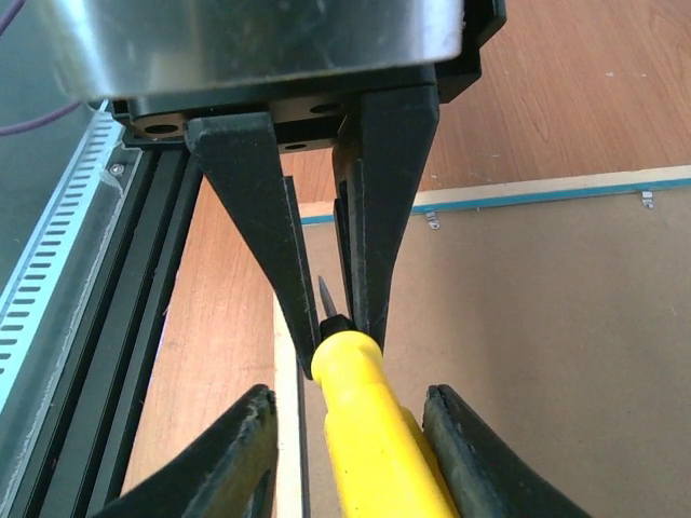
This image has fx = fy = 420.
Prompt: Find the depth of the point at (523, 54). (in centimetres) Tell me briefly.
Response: I'd estimate 46.8 cm.

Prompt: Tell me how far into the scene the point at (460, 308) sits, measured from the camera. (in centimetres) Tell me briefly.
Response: Close to 30.5 cm.

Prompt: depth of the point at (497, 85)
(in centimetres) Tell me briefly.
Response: Somewhere near 44.3 cm.

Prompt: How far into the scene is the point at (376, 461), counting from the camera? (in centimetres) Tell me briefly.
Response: That's 7.6 cm.

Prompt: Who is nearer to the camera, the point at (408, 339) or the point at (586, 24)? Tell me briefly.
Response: The point at (408, 339) is closer.

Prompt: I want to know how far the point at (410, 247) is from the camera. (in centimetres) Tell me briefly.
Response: About 33.4 cm from the camera.

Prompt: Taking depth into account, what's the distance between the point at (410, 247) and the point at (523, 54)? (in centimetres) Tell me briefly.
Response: My estimate is 29.6 cm.

